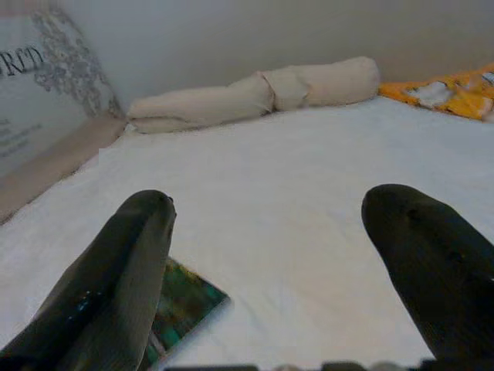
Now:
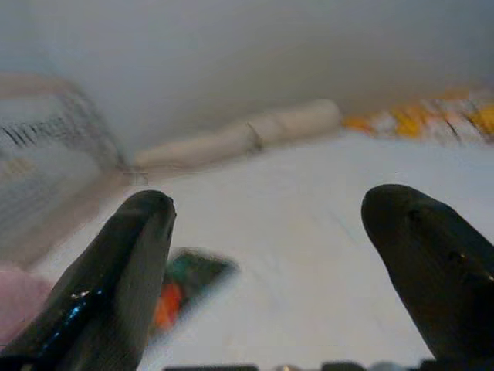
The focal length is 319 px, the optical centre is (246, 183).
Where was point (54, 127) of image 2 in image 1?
[26, 60]
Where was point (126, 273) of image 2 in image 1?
on the gripper
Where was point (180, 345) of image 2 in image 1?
out of view
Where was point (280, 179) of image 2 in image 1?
[299, 158]
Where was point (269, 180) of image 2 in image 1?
[285, 157]
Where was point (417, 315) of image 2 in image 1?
on the gripper
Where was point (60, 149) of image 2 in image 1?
[34, 89]
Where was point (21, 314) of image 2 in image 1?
out of view
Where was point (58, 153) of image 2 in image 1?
[30, 93]
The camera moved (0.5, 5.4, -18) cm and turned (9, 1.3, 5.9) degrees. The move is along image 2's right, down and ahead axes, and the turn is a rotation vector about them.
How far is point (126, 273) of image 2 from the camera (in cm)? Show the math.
Same point in image 1: it moves with the camera, so can't triangulate
Depth: about 6.5 cm
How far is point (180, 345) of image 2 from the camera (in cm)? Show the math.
Same point in image 1: out of view, so can't triangulate
Depth: about 37.8 cm
